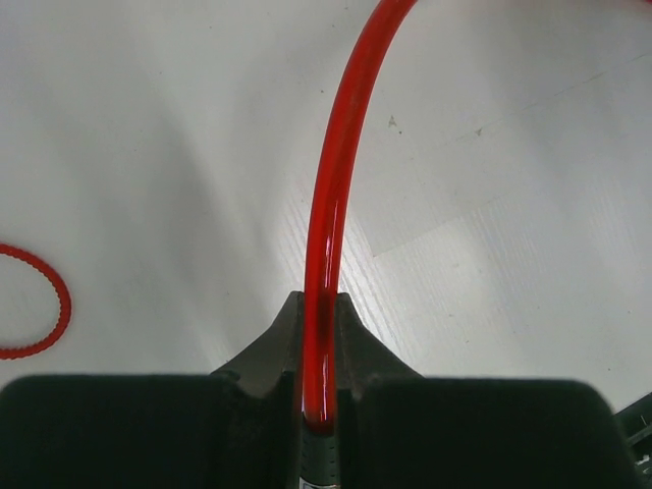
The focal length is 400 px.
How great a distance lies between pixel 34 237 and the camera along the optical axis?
22.0cm

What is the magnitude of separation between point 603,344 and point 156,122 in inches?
13.53

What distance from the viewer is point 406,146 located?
0.26 meters

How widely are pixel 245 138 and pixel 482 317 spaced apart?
196 millimetres

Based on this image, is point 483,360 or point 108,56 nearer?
point 108,56

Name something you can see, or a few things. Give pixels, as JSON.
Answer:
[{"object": "red cable", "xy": [331, 204]}]

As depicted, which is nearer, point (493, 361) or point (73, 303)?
point (73, 303)

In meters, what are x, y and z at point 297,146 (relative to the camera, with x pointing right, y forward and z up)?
(-0.019, 0.243, 0.064)

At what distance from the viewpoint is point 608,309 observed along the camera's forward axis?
291 mm

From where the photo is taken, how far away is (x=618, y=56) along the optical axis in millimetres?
279

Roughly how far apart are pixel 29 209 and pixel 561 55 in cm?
35.2

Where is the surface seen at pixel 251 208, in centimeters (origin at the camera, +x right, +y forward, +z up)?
(-4.7, 24.0, 2.5)

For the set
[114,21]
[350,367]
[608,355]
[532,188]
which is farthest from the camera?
[608,355]

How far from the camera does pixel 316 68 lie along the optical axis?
242 millimetres

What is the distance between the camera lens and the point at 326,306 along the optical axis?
134mm

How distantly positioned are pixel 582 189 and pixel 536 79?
0.276ft

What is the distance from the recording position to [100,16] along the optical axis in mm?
219

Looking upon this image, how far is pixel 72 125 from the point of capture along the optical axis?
0.22m
